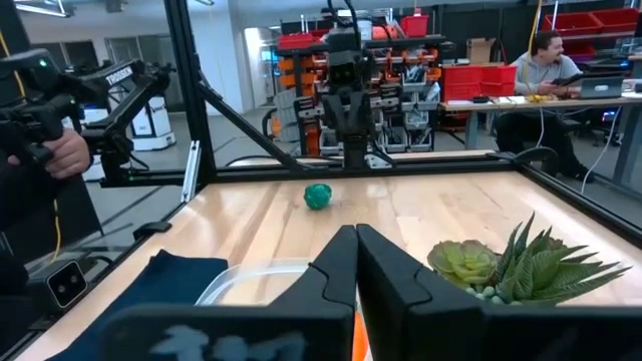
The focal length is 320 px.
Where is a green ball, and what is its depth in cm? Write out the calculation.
Position in the image: (317, 195)
Endpoints: (304, 196), (330, 196)
Apparent size = 330 - 304 = 26 px
Real size: about 4.8 cm
Distance = focal length * real size / apparent size = 320 * 4.8 / 26 = 59.1 cm
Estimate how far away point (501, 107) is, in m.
1.876
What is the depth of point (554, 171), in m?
0.689
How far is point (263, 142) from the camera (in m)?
0.737
